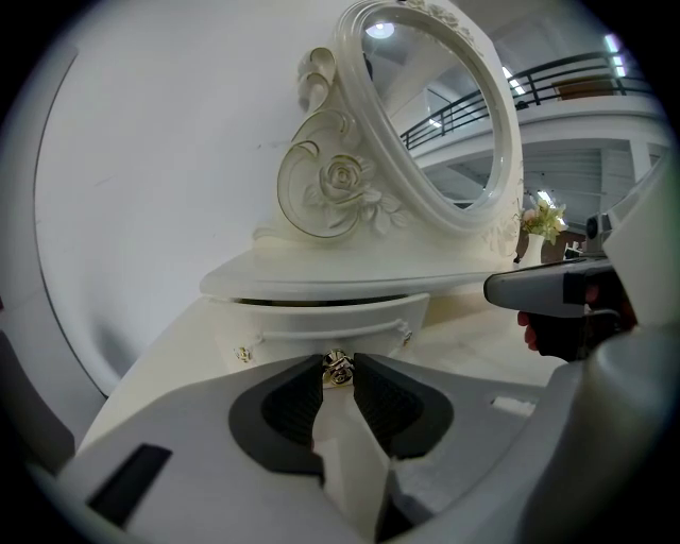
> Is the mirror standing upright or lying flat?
The mirror is standing upright.
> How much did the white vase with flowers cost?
The photo doesn't show the vase's price, so I can't tell.
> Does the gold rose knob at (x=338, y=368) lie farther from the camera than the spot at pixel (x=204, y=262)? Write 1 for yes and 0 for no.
0
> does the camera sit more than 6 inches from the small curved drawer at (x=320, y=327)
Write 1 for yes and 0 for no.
0
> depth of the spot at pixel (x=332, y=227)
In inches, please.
8.5
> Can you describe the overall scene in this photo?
A gripper with black jaws reaches toward a gold flower-shaped knob on a cream-white vanity decorated with carved roses and scrolls. An oval mirror stands on the vanity, and another gripper-like device is visible on the right. Behind it is a large indoor space with an upper level and a dark railing.
